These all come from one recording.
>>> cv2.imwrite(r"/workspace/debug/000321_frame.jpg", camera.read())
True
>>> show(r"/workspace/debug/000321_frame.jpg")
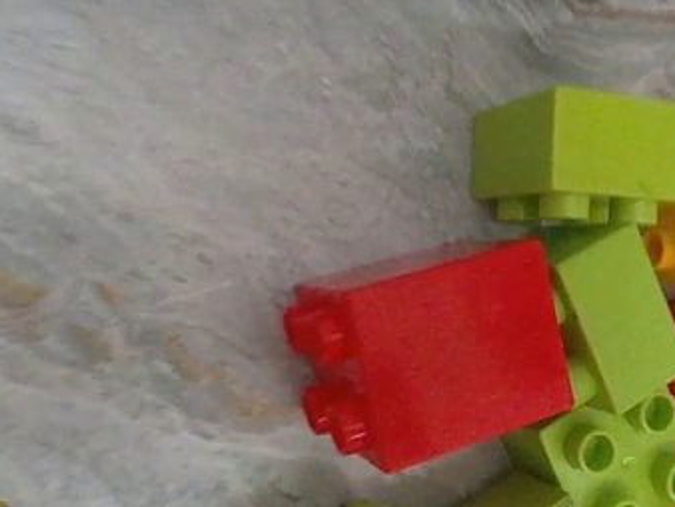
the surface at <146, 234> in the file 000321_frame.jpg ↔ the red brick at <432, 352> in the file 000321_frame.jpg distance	5.8 centimetres
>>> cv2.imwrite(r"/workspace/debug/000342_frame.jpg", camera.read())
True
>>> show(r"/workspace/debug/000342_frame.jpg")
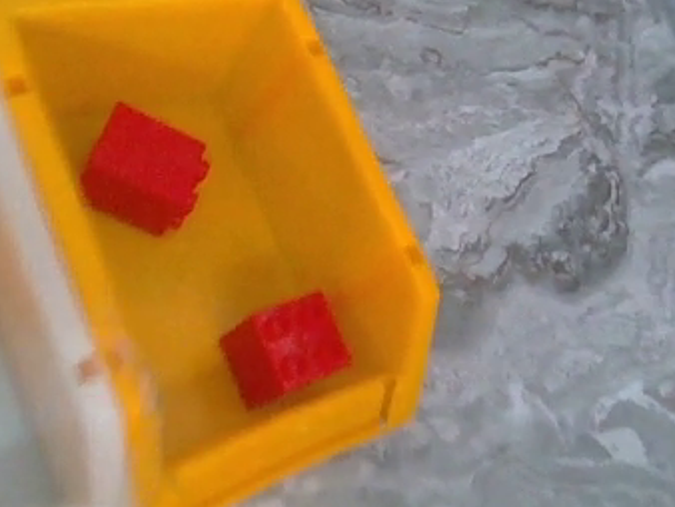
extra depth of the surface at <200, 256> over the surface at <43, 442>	5.2 centimetres
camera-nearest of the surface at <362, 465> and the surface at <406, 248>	The surface at <406, 248>
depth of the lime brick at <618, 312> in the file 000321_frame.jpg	14.3 centimetres
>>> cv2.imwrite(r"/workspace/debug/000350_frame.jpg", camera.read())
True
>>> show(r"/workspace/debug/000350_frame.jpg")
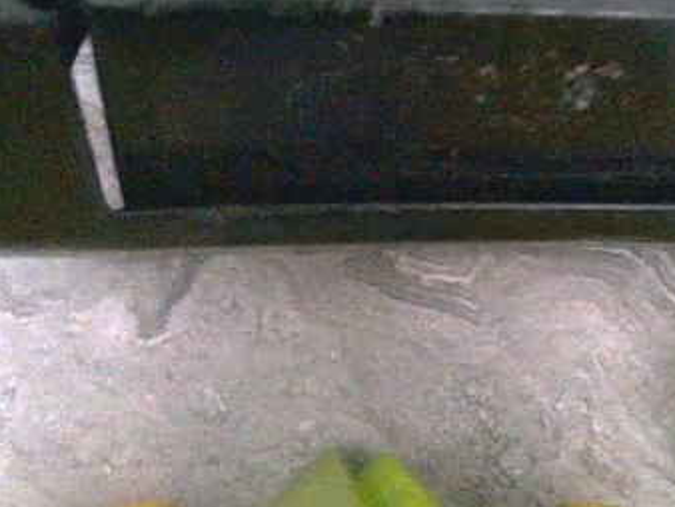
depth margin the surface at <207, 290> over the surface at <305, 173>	3.3 centimetres
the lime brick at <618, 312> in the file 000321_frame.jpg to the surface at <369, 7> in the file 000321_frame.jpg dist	7.9 centimetres
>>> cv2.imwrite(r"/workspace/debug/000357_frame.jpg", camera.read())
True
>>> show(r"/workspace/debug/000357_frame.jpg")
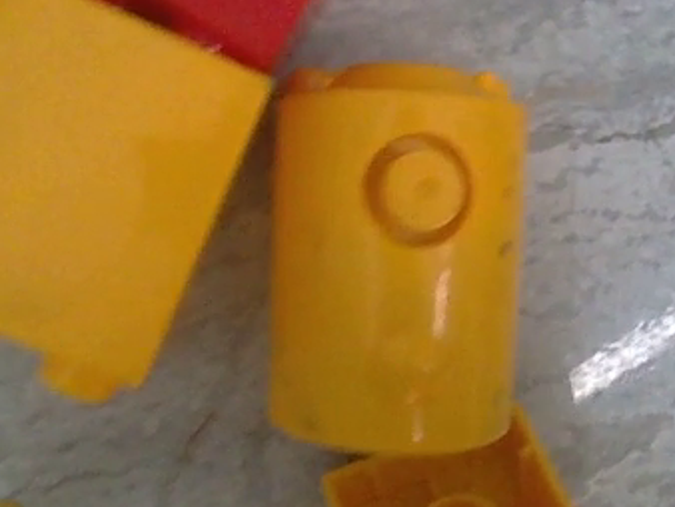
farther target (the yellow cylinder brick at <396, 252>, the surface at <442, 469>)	The surface at <442, 469>
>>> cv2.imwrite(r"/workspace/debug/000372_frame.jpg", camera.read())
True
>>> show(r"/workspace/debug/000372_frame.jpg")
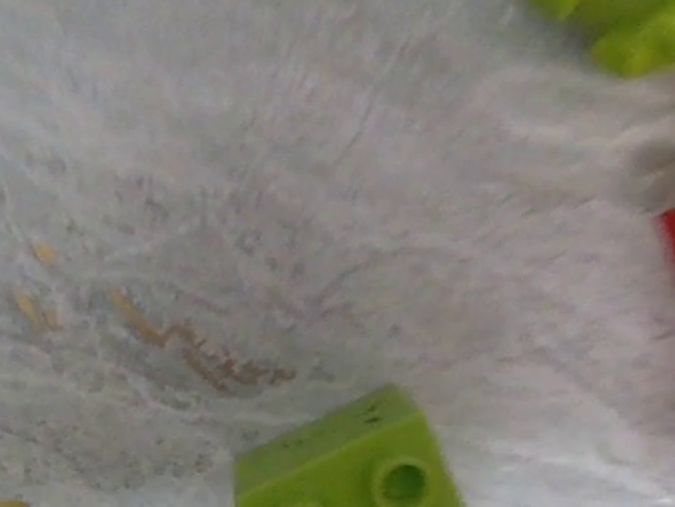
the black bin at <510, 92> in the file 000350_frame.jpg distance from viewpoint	6.1 centimetres
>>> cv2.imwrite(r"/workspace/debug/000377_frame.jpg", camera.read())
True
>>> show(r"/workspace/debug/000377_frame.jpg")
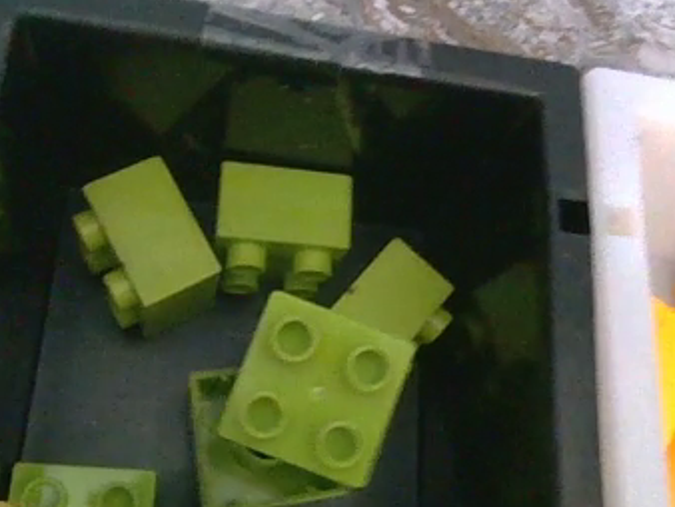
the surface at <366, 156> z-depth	18.0 centimetres
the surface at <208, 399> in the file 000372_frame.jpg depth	13.3 centimetres
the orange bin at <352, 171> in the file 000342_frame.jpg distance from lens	29.2 centimetres
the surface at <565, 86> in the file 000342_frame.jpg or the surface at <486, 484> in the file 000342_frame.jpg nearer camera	The surface at <486, 484> in the file 000342_frame.jpg
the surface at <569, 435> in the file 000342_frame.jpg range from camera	39.0 centimetres
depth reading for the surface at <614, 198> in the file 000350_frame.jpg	6.7 centimetres
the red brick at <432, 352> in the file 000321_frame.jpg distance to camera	13.2 centimetres
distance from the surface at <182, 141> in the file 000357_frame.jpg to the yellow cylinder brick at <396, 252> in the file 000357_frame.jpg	2.7 centimetres
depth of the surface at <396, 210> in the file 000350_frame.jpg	6.7 centimetres
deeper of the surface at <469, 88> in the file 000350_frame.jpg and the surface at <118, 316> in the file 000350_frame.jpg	The surface at <118, 316> in the file 000350_frame.jpg
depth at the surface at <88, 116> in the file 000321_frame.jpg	14.5 centimetres
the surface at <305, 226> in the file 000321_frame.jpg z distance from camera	15.7 centimetres
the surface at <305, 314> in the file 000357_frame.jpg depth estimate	9.7 centimetres
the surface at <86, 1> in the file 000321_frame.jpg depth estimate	14.5 centimetres
